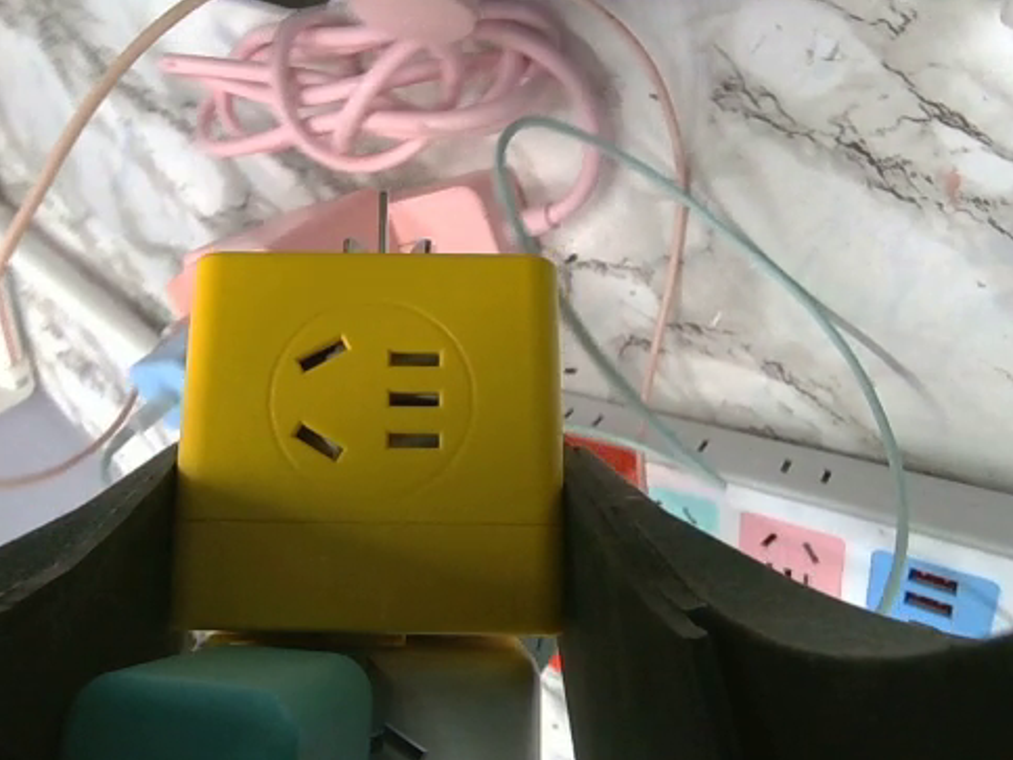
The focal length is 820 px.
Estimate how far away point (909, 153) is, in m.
0.22
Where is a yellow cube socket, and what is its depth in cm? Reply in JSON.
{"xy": [369, 457], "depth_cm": 12.2}
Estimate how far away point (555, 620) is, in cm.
11.6
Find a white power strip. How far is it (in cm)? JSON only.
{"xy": [806, 511], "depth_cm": 26.8}
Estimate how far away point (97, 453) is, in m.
0.72
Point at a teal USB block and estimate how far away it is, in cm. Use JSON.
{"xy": [220, 750], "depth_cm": 7.9}
